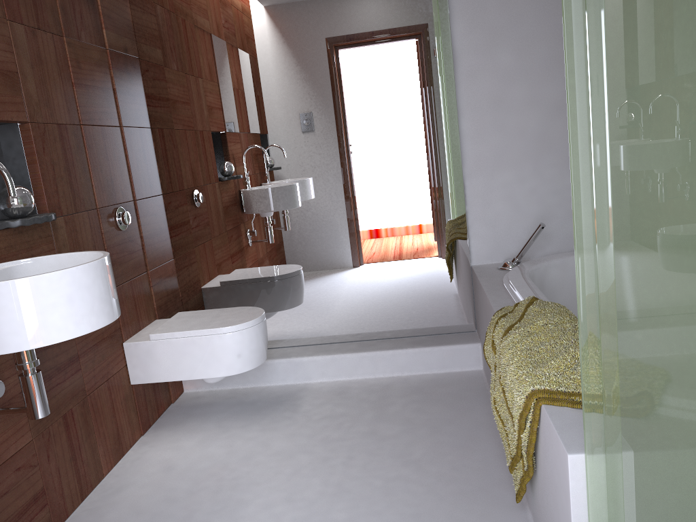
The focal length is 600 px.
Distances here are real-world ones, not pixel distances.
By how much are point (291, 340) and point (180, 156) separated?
1041 mm

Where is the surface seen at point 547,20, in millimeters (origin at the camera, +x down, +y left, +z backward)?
(-1049, -869, -2625)

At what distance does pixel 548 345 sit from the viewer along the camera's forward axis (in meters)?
1.56

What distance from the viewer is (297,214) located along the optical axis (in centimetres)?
288

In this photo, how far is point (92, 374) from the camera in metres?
2.18

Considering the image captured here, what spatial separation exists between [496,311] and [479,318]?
0.66 m

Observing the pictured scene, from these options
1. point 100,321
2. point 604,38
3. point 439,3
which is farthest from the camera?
point 439,3

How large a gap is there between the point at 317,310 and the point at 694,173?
7.87ft

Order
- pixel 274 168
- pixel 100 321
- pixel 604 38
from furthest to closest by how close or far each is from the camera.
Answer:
pixel 274 168, pixel 100 321, pixel 604 38

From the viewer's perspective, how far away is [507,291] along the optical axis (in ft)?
7.56

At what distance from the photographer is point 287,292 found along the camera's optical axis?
2960 millimetres

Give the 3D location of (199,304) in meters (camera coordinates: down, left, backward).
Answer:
(0.22, 0.74, -3.02)

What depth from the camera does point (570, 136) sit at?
3.30ft

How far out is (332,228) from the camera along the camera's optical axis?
9.44 feet

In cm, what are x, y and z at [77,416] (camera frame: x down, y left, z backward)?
(53, 93, -206)

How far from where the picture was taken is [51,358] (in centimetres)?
195

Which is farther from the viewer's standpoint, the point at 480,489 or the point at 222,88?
the point at 222,88

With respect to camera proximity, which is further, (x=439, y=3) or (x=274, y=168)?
(x=274, y=168)

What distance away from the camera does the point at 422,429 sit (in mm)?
2265

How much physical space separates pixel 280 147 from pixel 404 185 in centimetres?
61

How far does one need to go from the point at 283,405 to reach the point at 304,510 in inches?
32.2

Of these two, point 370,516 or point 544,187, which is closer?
point 370,516

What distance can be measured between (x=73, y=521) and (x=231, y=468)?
1.71ft
